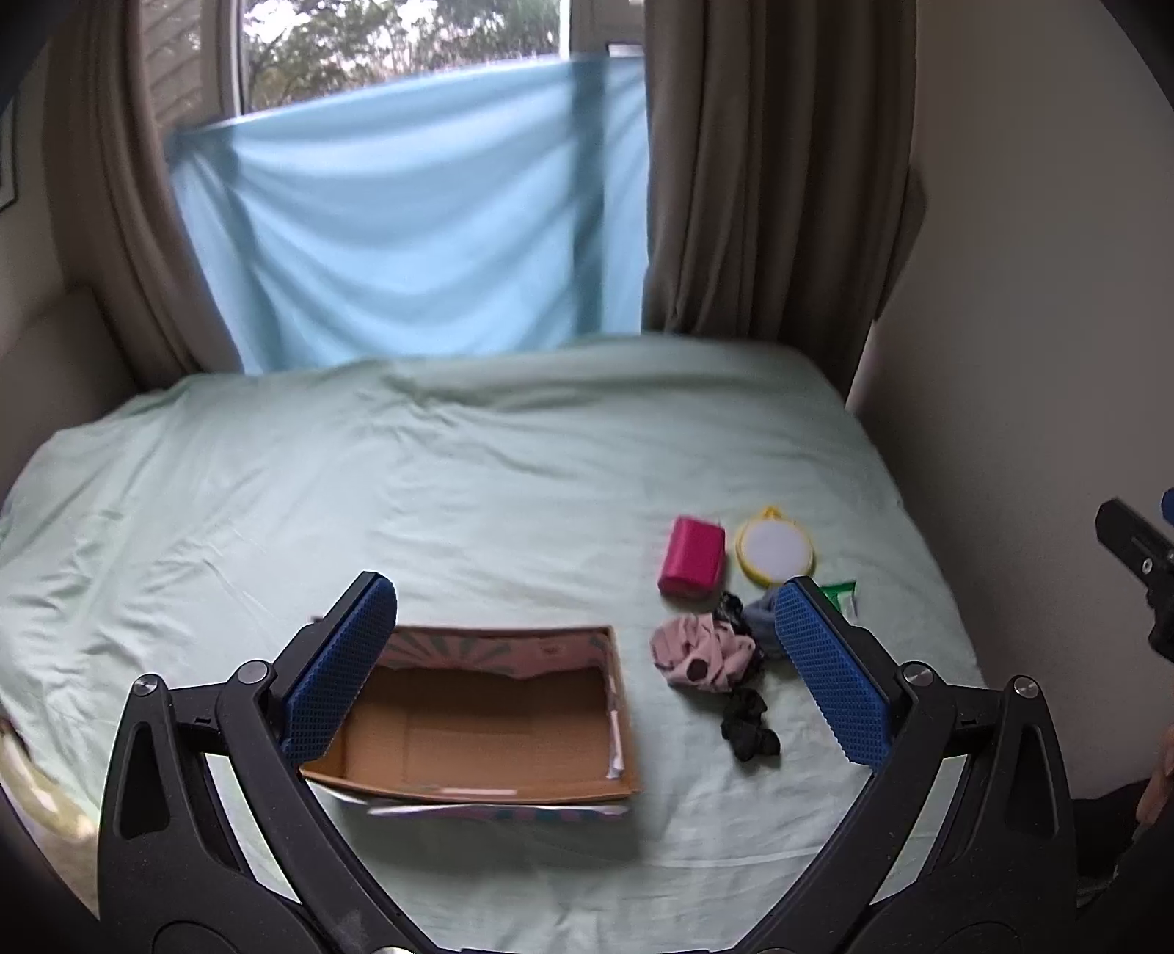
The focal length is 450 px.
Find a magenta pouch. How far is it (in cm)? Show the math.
Position in the image: (692, 555)
Edges: (665, 552), (723, 568)
Span in pixels = √((723 − 665)² + (568 − 552)²) = 60 px
True span ≈ 7.6 cm
Depth = focal length × true span ÷ span in pixels = 450 × 7.6 ÷ 60 = 57.0 cm
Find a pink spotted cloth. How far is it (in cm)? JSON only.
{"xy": [701, 654], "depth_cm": 43.8}
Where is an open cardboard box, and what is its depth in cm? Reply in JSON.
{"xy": [485, 723], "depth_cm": 40.6}
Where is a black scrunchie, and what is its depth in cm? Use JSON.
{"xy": [749, 727], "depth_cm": 38.7}
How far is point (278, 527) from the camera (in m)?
0.590
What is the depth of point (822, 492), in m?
0.669
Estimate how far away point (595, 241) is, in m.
0.939
